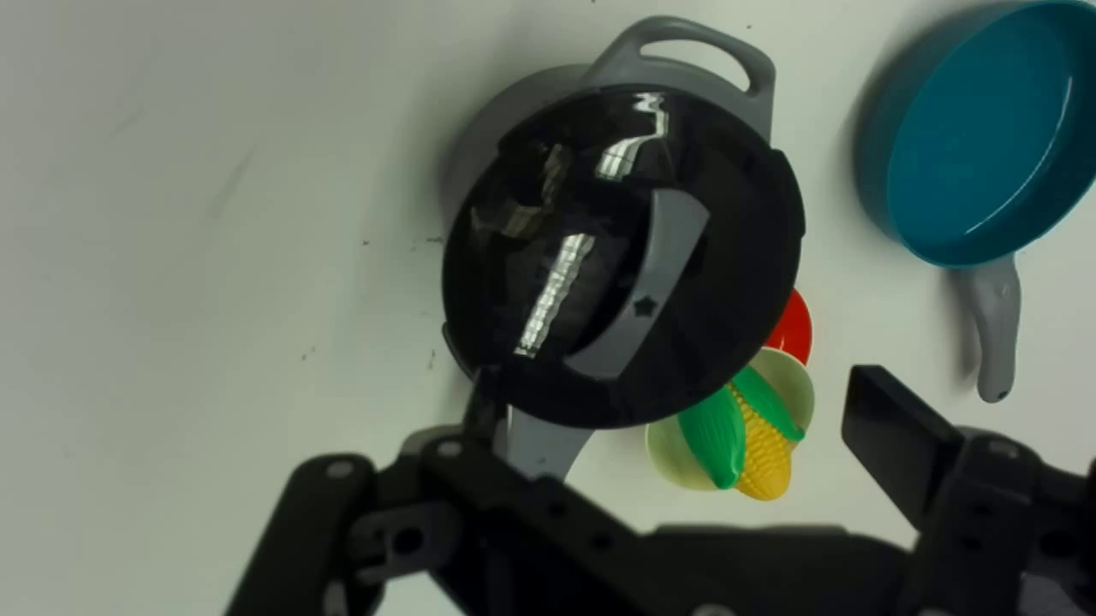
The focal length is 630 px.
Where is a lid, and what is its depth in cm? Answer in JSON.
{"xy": [736, 282], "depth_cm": 19.5}
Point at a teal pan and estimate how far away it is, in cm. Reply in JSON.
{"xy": [984, 138], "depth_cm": 29.2}
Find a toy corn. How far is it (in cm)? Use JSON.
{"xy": [762, 446], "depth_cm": 27.0}
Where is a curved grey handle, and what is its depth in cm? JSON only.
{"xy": [639, 299], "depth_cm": 17.8}
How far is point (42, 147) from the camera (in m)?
0.218
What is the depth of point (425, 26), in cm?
22.7
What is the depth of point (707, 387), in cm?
21.4
